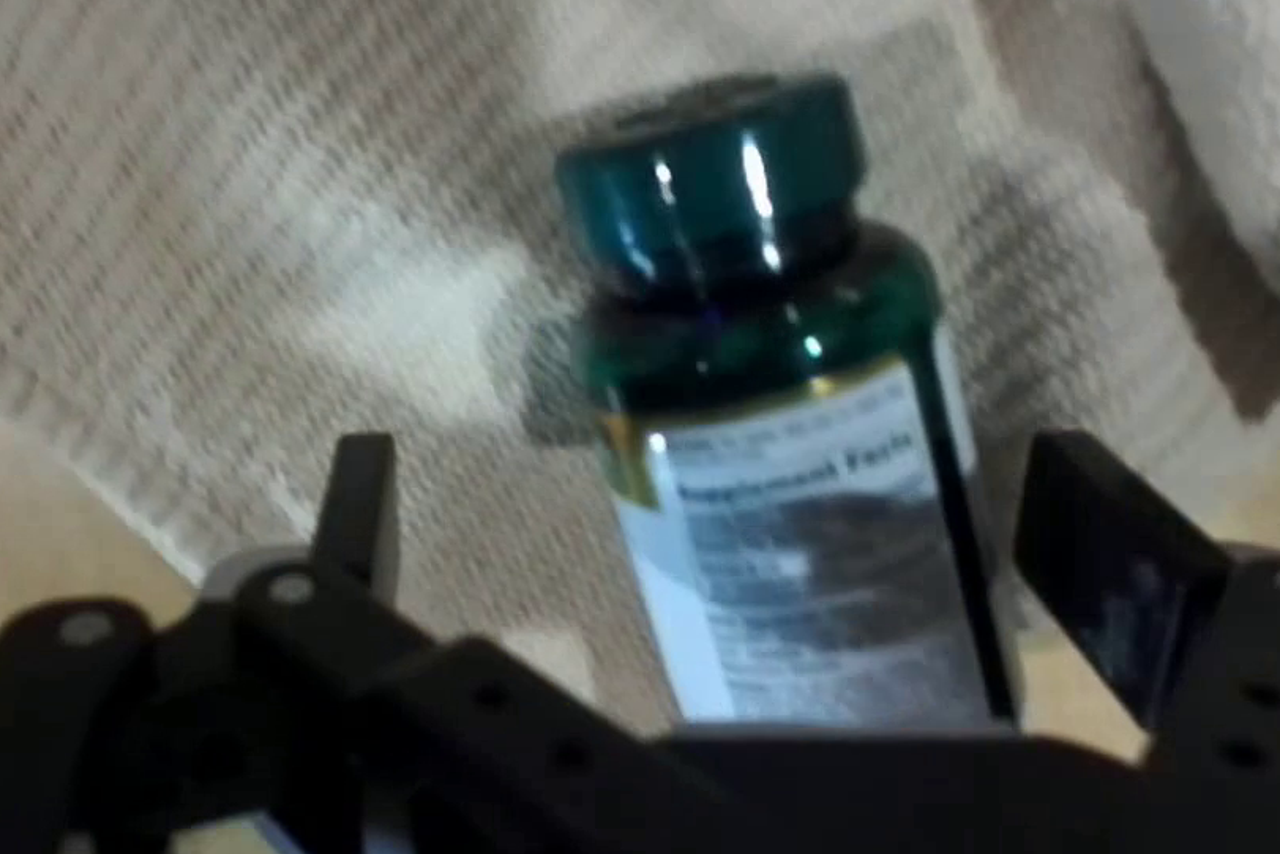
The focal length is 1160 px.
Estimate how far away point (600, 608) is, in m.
0.203
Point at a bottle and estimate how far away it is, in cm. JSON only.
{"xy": [764, 343], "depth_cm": 14.5}
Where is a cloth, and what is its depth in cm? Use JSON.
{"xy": [196, 43], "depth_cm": 17.7}
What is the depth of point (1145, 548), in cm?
13.2
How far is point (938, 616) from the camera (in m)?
0.154
